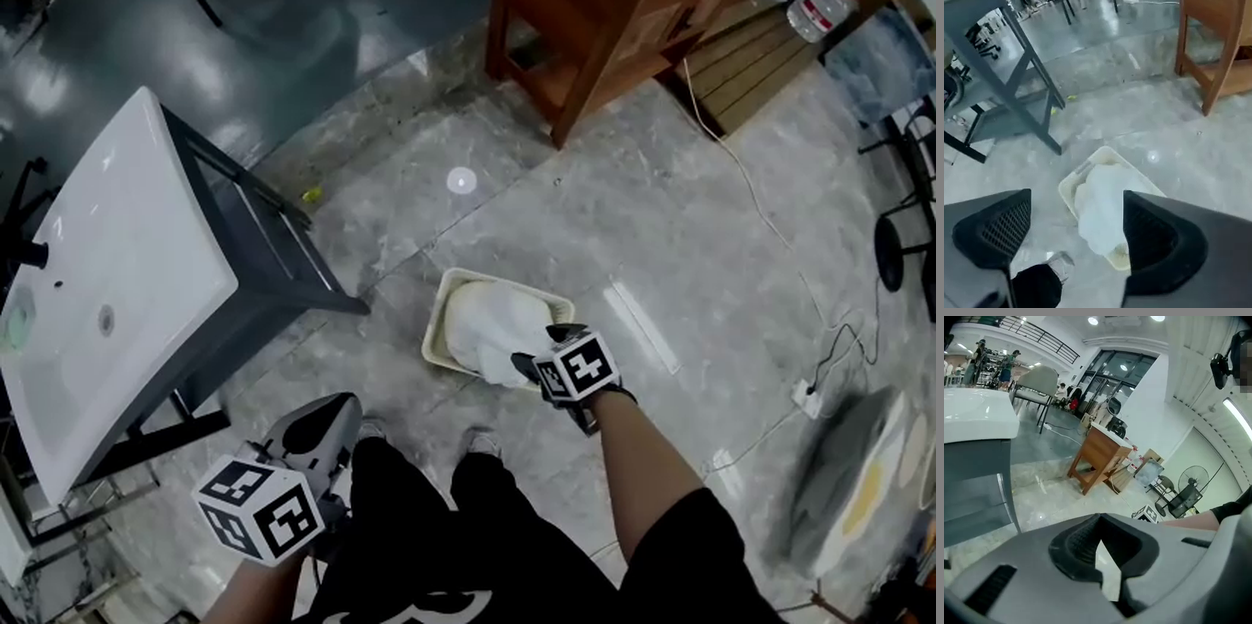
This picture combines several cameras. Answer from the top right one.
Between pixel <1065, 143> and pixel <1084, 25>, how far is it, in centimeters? approx 94 cm
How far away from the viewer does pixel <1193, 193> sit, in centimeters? Around 54 cm.
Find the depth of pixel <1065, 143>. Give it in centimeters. It's 76 cm away.
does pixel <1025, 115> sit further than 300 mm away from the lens Yes.
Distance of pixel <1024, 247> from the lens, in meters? Approximately 0.58 m.
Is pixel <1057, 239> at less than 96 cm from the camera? Yes.
